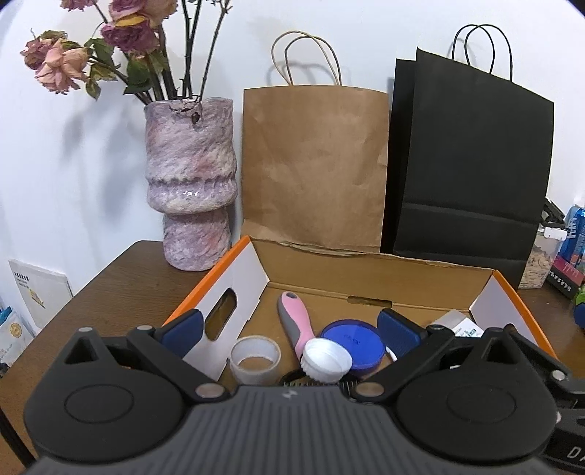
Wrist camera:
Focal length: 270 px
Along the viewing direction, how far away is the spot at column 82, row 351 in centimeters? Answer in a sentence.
Its depth is about 7.0 centimeters.
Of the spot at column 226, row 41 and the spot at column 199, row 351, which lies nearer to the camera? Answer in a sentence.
The spot at column 199, row 351 sits closer.
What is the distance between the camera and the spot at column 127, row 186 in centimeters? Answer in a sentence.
The camera is 44.6 centimeters from the spot at column 127, row 186.
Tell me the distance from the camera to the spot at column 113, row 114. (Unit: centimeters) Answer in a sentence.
It's roughly 38.8 centimeters from the lens.
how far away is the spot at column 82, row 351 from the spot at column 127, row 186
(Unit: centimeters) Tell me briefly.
Around 46.9 centimeters, point to point.
